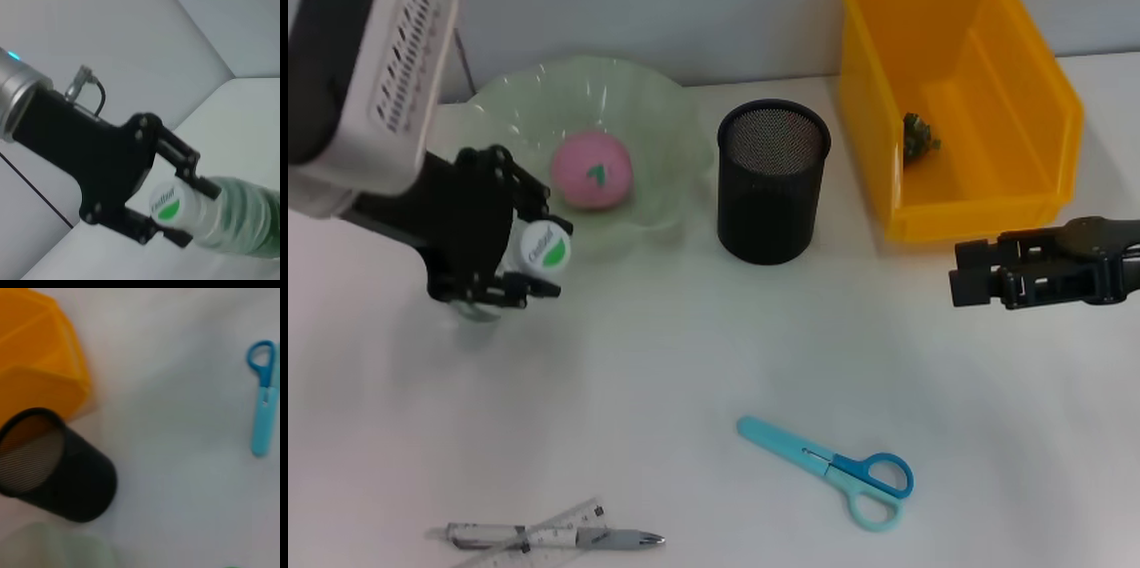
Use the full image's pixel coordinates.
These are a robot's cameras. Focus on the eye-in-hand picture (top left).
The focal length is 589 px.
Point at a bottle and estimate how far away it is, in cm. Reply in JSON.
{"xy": [246, 219], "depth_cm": 45.4}
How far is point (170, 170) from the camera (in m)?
0.848
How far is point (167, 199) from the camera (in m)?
0.421
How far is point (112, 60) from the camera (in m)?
0.916
